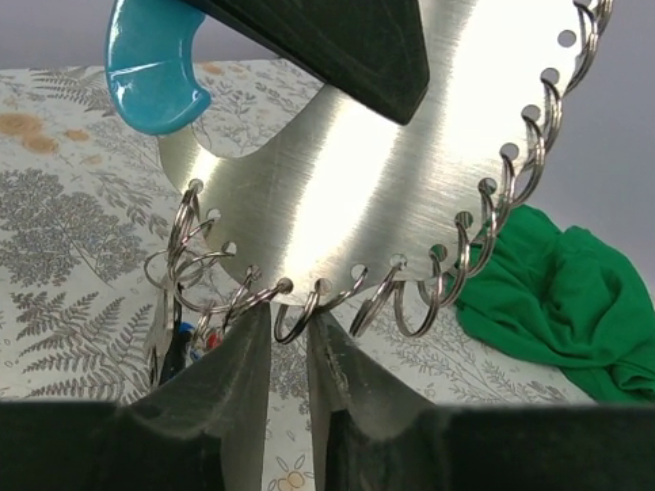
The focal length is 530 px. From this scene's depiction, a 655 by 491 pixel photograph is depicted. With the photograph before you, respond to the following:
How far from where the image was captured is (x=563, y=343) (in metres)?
0.420

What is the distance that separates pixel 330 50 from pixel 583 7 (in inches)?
2.30

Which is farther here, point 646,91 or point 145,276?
point 646,91

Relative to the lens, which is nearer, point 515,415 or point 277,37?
point 515,415

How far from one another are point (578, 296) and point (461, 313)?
90 mm

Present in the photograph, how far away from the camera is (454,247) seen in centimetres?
12.5

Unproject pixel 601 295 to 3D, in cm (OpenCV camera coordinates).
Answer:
(21.6, 3.9, 43.3)

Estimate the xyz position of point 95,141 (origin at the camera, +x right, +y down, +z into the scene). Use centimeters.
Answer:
(-22.2, -9.9, 49.3)

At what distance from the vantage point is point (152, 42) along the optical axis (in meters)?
0.135

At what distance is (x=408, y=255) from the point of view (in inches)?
5.00

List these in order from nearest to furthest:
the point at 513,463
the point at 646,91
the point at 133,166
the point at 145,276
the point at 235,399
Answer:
the point at 513,463
the point at 235,399
the point at 145,276
the point at 133,166
the point at 646,91

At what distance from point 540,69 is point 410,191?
0.040 metres

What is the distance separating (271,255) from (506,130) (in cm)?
6.3

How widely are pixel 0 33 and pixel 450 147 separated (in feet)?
2.061

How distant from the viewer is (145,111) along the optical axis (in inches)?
5.38

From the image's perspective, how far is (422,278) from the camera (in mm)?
127

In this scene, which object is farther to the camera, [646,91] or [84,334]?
[646,91]

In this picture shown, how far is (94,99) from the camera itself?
556mm

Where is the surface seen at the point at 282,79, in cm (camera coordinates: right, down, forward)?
(-6.4, -23.7, 75.6)

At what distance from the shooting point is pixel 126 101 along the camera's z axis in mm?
137

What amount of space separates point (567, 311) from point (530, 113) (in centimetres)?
34.5

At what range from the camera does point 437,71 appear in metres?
0.127

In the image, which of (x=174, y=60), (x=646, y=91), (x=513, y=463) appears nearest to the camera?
(x=513, y=463)
